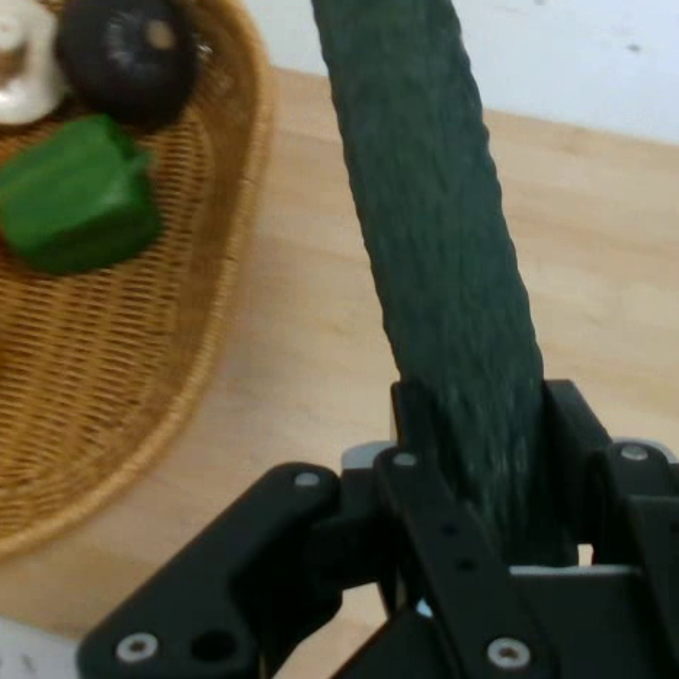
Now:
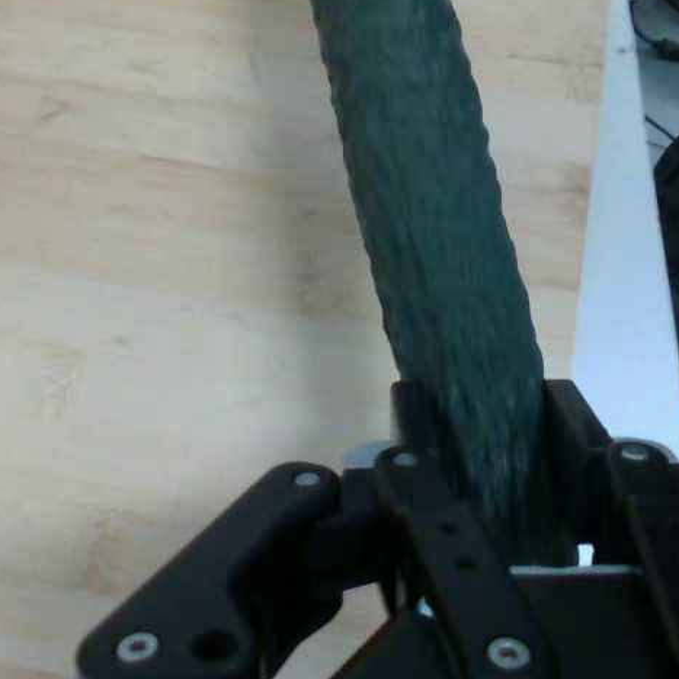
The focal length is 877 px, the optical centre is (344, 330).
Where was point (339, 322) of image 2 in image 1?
hidden
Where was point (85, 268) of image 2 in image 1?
hidden
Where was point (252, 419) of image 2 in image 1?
hidden
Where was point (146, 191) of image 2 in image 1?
hidden
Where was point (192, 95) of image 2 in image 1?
hidden
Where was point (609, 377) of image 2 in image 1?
out of view
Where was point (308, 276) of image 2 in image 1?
hidden
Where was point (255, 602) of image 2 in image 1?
on the gripper
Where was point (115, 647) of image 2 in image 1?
on the gripper
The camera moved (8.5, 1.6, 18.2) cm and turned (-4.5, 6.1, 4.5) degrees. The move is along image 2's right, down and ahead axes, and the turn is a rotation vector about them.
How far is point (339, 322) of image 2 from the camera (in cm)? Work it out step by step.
Match in image 1: hidden, so can't triangulate
Estimated depth ≈ 29.3 cm
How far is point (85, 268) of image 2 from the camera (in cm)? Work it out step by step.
Match in image 1: hidden, so can't triangulate
Estimated depth ≈ 29.6 cm
